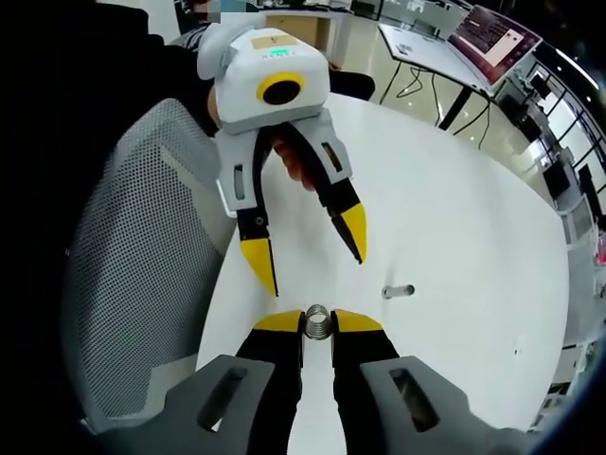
> Which sits further from the lens, the spot at pixel 389,71 or the spot at pixel 337,110?
spot at pixel 389,71
> How far off is the spot at pixel 439,336 from the spot at pixel 342,223 (cm)? Roughly is fine.
23
> between the spot at pixel 224,130 and the spot at pixel 338,148 which is further from camera
spot at pixel 338,148
